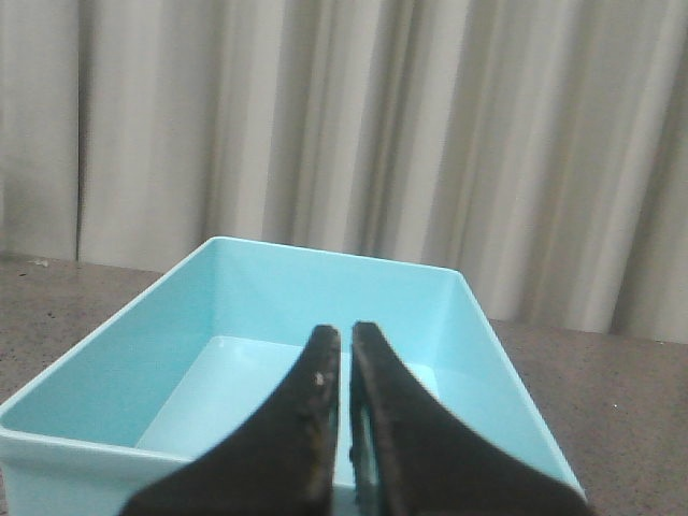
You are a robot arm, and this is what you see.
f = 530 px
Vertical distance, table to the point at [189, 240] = 4.6 centimetres
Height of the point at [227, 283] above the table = 6.1 centimetres
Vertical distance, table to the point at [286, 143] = 18.3 centimetres
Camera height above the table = 24.5 centimetres
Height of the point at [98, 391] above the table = 7.5 centimetres
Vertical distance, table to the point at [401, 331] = 4.0 centimetres
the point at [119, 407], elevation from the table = 5.1 centimetres
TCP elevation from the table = 18.5 centimetres
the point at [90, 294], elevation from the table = 0.0 centimetres
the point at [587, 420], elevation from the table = 0.0 centimetres
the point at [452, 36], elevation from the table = 33.9 centimetres
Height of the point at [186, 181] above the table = 12.0 centimetres
